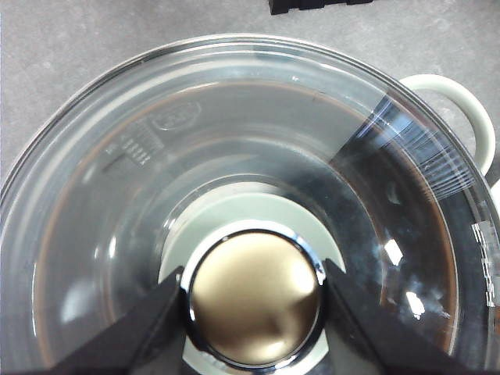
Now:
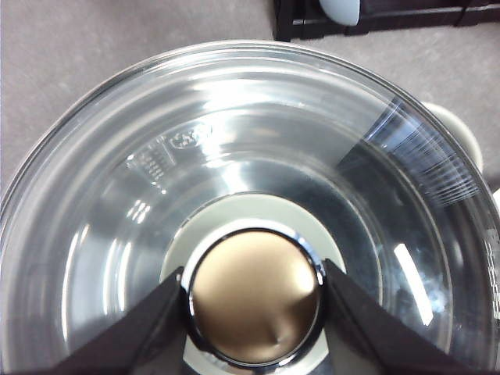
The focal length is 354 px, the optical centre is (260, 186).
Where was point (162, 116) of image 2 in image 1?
[137, 96]
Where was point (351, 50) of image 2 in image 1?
[354, 20]
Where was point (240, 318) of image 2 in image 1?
on the gripper
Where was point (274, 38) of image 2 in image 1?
[271, 9]
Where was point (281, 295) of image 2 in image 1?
moved
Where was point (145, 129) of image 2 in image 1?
[120, 111]
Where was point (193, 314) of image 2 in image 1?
moved
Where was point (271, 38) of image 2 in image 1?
[267, 9]
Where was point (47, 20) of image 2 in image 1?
out of view
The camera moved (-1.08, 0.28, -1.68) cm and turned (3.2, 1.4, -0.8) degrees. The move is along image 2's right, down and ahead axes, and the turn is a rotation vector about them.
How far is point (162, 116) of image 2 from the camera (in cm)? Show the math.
In image 1: (137, 96)
Lens distortion: small
Without the rotation = (137, 96) rotated by (-3.2, -1.4, 0.8) degrees = (130, 114)
Shift in x = 130 - 162 = -32 px
Pixels from centre = 130 - 260 = -130 px
Depth = (focal length * move right - pixels from centre * move ahead) / shift = (354 * (-1.08) - (-130) * (-1.68)) / (-32) = (-382.32 - 218.4) / (-32) = -600.72 / (-32) = 18.8 cm
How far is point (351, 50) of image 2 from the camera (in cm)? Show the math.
In image 1: (354, 20)
Lens distortion: small
Without the rotation = (354, 20) rotated by (-3.2, -1.4, 0.8) degrees = (345, 46)
Shift in x = 345 - 351 = -6 px, too small to triangulate
Estimated depth ~ 36.8 cm
